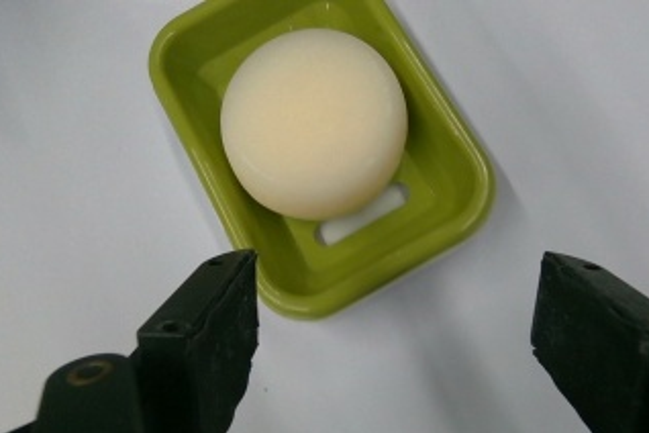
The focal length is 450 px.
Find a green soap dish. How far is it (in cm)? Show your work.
Pixel: (315, 276)
Endpoints: (208, 191), (425, 70)
Apparent size = sqrt((425 - 208)^2 + (191 - 70)^2) = 248 px
Physical size: about 8.9 cm
Distance = focal length * physical size / apparent size = 450 * 8.9 / 248 = 16.1 cm
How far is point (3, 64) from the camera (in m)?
0.222
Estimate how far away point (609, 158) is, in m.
0.183
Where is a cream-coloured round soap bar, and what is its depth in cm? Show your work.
Pixel: (313, 107)
Endpoints: (285, 34), (344, 213)
Apparent size = sqrt((344 - 285)^2 + (213 - 34)^2) = 188 px
Physical size: about 6.6 cm
Distance = focal length * physical size / apparent size = 450 * 6.6 / 188 = 15.8 cm
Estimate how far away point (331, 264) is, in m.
0.175
